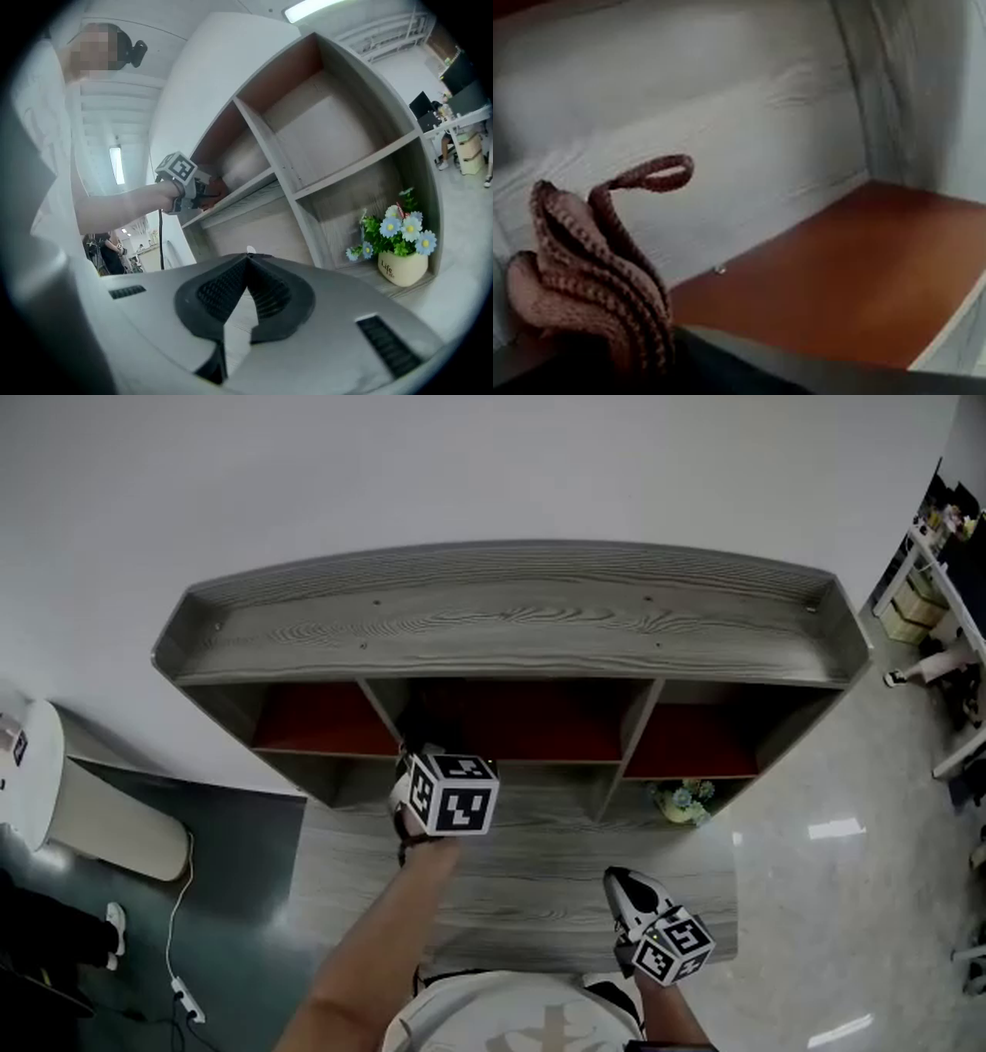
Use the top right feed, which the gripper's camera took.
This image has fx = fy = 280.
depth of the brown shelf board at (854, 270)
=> 18.6 cm
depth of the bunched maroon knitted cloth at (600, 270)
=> 8.7 cm
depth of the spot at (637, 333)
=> 8.9 cm
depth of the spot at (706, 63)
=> 18.3 cm
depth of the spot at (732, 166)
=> 20.9 cm
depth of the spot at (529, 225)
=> 14.6 cm
